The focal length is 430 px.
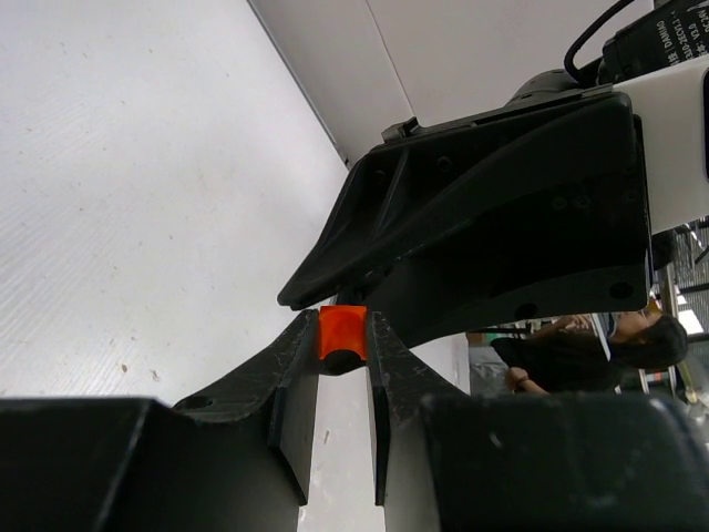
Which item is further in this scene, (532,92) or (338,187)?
(338,187)

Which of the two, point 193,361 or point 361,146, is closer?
point 193,361

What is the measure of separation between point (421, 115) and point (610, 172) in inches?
29.04

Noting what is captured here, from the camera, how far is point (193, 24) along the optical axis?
0.52 meters

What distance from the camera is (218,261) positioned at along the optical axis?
451 mm

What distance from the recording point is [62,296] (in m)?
0.30

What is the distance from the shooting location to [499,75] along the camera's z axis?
0.76 m

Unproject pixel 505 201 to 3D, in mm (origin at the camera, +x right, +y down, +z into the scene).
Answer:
(49, -23, 143)

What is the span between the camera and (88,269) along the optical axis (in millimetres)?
323

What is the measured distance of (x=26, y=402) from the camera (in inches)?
1.35

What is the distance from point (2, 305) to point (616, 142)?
335mm

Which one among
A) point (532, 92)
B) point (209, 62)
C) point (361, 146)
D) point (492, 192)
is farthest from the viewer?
point (361, 146)

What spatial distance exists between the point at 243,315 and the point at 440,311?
0.34 meters

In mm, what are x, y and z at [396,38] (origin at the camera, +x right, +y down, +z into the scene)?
(65, -399, 735)

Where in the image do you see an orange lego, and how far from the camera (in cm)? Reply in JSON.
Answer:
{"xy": [342, 333], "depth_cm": 13.8}

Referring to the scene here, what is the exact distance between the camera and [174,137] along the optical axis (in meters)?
0.44

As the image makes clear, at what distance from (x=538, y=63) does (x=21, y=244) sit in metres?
0.78

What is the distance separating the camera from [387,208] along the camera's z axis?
5.98 inches
